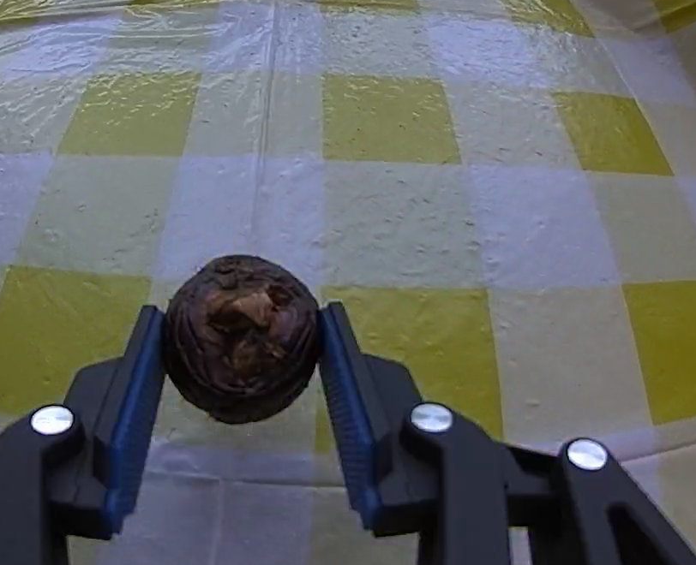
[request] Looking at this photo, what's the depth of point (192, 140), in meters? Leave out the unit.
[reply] 0.200
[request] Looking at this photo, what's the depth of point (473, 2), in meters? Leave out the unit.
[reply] 0.275
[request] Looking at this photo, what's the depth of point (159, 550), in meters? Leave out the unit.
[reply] 0.125
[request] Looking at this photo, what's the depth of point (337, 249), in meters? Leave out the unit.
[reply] 0.180
